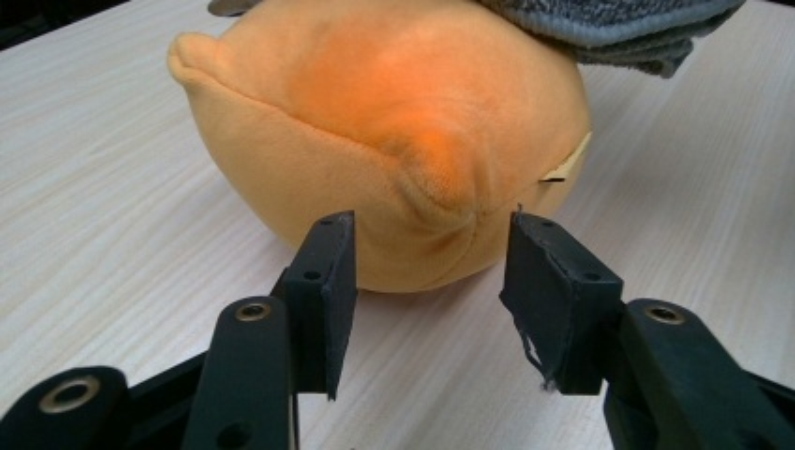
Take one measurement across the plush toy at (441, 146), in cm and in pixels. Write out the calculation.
True size ≈ 11.8 cm
Endpoints: (207, 146), (576, 146)
Apparent size = 576 - 207 = 369 px
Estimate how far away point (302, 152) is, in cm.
12.2
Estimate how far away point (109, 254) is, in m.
0.189
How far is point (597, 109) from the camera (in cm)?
24.5
